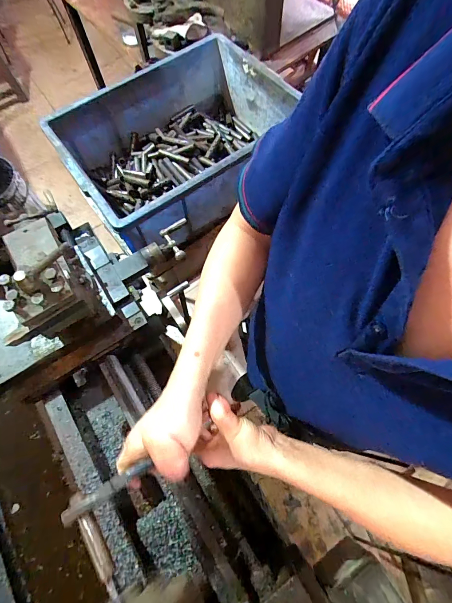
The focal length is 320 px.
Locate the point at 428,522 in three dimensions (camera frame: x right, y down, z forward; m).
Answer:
(0.194, 0.212, 0.307)

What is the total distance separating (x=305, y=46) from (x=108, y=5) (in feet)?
2.381

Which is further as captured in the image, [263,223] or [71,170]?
[71,170]

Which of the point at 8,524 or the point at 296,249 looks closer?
the point at 296,249

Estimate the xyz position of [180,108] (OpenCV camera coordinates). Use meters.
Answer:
(-0.121, -0.516, 0.856)

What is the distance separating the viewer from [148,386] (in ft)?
1.691

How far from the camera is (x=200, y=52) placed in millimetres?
783

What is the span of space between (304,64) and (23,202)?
146.5 centimetres

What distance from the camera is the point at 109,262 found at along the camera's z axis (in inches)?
21.15

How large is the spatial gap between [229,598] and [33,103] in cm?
272.6

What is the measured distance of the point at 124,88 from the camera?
734 millimetres

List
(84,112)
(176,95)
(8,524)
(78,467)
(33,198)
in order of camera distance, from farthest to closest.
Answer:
(33,198)
(176,95)
(84,112)
(8,524)
(78,467)

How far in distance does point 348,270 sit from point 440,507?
270mm

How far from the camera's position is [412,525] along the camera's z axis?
30.9 centimetres

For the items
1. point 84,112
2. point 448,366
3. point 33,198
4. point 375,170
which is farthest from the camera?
point 33,198

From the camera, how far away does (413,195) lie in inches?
6.20

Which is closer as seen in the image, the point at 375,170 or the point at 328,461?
the point at 375,170

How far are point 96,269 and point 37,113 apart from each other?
2.173m

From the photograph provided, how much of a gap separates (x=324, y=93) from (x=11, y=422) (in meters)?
0.774

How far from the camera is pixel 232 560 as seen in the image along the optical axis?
1.366 ft

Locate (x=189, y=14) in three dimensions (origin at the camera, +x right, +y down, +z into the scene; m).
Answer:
(-0.099, -0.777, 0.865)

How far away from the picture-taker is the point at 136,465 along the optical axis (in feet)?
1.100

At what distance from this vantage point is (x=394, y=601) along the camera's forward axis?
0.418 meters
